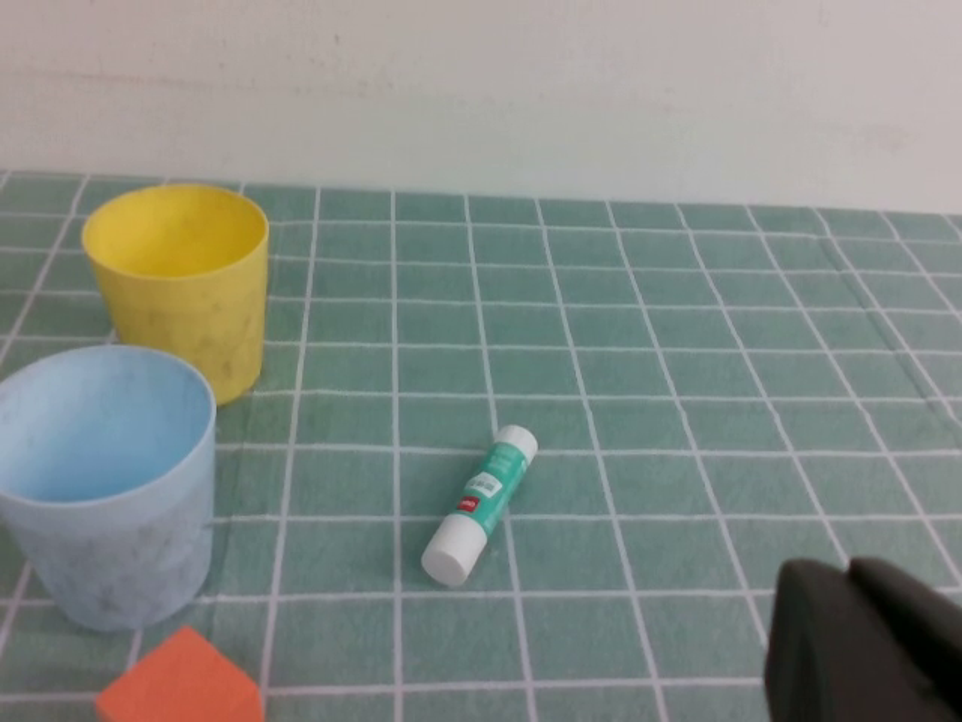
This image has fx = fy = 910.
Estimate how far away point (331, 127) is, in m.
0.61
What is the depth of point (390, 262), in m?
0.57
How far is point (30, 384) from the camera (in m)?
0.33
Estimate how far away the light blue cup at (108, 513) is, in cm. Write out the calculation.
True size ≈ 11.3 cm
Endpoints: (108, 345), (108, 630)
Size in the image = 630 - 345 = 285 px
Depth = focal length * true size / size in the image = 910 * 11.3 / 285 = 36.1 cm
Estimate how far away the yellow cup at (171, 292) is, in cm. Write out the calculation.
True size ≈ 7.2 cm
Endpoints: (101, 291), (266, 295)
Size in the image = sqrt((266 - 101)^2 + (295 - 291)^2) = 165 px
Depth = focal length * true size / size in the image = 910 * 7.2 / 165 = 39.7 cm
